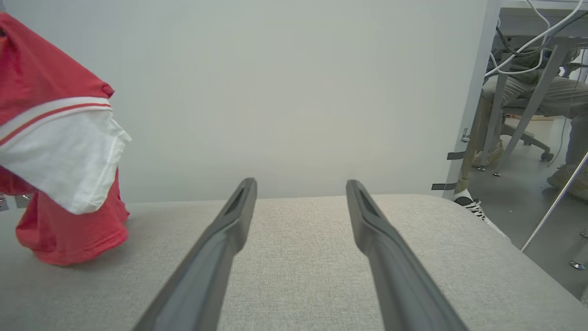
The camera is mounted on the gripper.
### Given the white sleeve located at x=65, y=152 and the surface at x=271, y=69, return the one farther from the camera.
The surface at x=271, y=69

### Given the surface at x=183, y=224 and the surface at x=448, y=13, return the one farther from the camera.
The surface at x=448, y=13

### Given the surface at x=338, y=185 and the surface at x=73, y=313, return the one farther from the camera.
The surface at x=338, y=185

